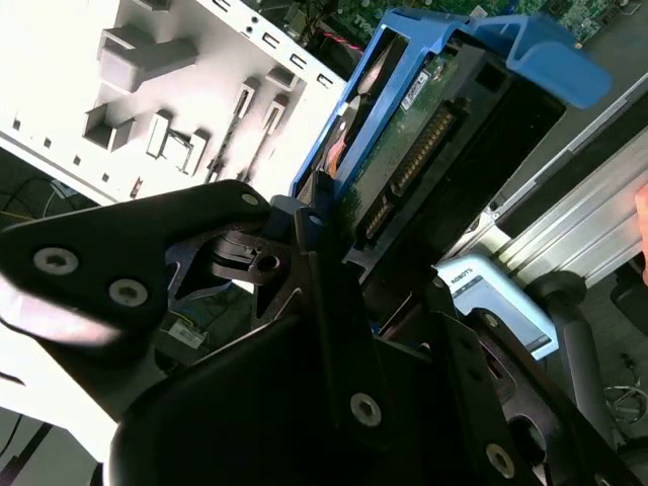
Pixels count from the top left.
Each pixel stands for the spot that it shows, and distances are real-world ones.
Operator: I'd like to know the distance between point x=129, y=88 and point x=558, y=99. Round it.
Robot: 32 centimetres
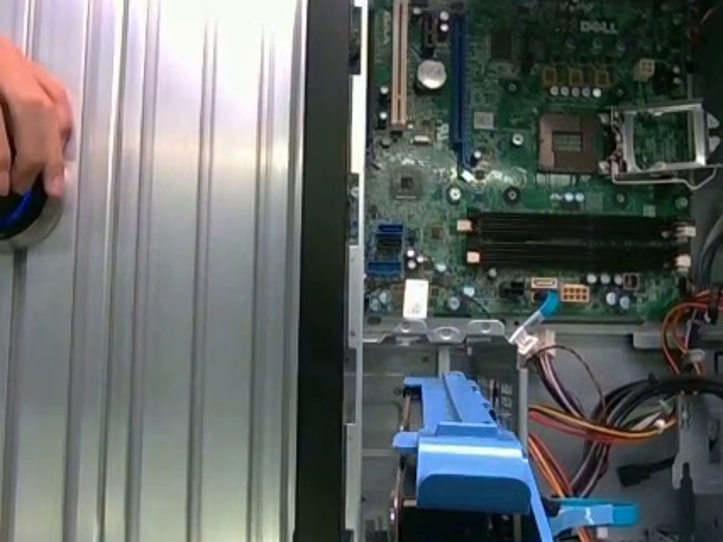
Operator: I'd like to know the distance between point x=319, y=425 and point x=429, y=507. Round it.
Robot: 18 centimetres
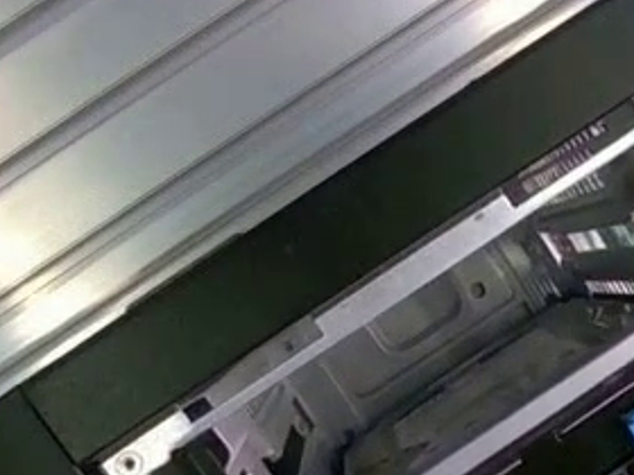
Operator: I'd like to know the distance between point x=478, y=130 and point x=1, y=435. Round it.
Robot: 11 centimetres
